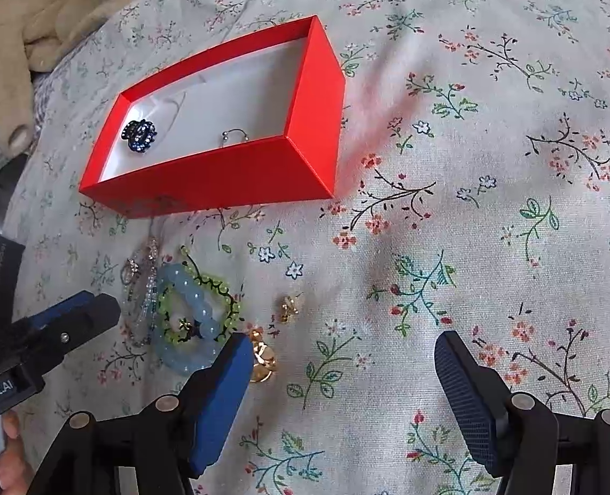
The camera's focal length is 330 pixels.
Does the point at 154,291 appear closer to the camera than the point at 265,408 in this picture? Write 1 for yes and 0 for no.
0

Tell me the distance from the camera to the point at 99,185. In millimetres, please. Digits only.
187

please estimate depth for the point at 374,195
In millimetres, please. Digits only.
167

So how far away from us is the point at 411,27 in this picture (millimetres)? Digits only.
192

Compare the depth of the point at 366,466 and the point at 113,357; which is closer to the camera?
point at 366,466

